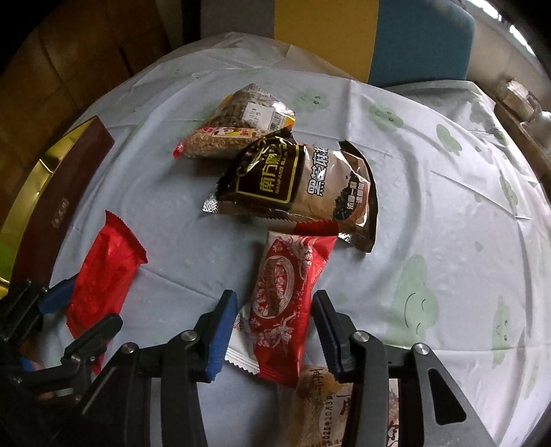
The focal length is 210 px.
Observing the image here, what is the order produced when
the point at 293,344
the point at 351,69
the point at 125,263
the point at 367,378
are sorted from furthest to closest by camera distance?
the point at 351,69 → the point at 125,263 → the point at 293,344 → the point at 367,378

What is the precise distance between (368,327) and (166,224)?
15.7cm

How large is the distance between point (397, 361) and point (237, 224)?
0.125 metres

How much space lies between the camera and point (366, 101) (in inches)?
8.25

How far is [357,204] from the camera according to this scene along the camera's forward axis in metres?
0.128

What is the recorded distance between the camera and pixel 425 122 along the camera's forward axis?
195mm

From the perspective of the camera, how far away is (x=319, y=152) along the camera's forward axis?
12.5 centimetres

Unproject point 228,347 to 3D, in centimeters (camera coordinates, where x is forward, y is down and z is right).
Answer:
(10.5, 6.0, -2.5)

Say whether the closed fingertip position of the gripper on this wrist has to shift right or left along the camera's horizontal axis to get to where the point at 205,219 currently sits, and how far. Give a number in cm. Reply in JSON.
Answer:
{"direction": "left", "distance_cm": 5.1}

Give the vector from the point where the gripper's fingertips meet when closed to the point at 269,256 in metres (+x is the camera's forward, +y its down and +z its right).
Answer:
(-0.012, -0.028, -0.003)

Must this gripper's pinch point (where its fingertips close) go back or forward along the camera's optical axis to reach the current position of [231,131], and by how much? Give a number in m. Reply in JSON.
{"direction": "forward", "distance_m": 0.022}

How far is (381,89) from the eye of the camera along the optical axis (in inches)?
8.99

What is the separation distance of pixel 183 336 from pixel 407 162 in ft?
0.726

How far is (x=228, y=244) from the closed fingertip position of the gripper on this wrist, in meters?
0.047

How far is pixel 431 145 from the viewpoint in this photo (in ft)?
0.580

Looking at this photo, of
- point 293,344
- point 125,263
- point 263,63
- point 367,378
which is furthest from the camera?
point 263,63

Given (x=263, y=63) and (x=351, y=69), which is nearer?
(x=263, y=63)

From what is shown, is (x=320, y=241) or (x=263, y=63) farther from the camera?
(x=263, y=63)

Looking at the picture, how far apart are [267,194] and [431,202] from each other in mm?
144

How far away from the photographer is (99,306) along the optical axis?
10.4 cm

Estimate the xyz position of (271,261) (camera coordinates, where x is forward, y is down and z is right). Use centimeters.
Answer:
(11.4, 1.2, -0.1)

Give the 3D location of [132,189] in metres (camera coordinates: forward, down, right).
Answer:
(0.165, -0.048, -0.134)

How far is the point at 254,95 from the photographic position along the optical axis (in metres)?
0.167

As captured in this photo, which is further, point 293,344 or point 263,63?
point 263,63

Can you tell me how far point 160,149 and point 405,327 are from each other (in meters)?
0.266

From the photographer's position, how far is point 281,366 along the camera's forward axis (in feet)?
0.310

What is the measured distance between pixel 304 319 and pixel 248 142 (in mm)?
129
